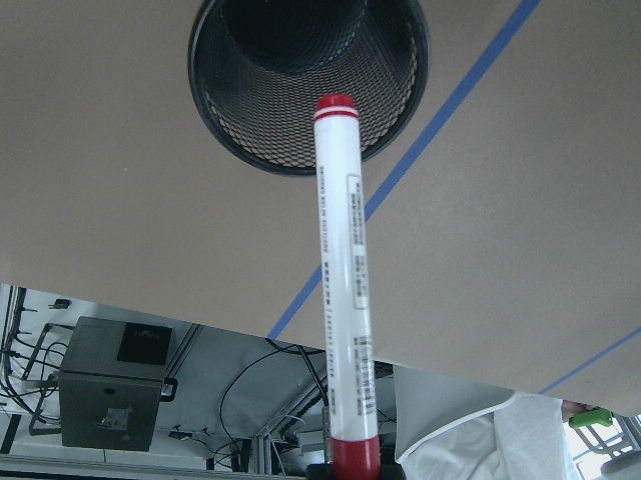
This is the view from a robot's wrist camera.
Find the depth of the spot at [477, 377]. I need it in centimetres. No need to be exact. 59 centimetres
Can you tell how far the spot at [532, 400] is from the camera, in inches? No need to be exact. 33 inches
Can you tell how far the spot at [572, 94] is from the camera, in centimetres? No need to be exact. 31 centimetres
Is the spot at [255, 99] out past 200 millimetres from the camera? yes
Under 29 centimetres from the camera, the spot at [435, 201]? no
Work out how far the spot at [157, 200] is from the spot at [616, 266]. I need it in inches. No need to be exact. 17 inches
